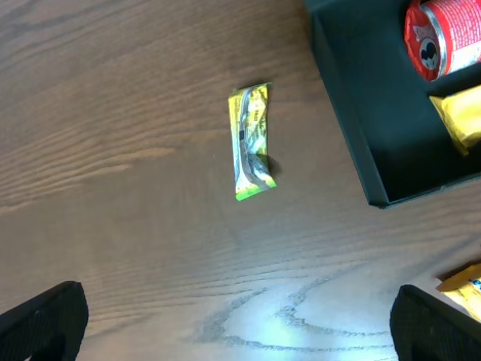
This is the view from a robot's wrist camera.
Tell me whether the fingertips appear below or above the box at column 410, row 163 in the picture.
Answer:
below
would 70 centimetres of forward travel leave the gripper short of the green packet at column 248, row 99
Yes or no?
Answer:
no
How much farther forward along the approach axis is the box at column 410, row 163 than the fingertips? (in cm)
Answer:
~23.9 centimetres
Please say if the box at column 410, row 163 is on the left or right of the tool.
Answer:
right
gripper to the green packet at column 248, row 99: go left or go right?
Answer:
right
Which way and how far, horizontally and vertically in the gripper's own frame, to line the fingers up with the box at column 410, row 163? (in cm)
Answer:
right 17.6 centimetres, down 5.8 centimetres
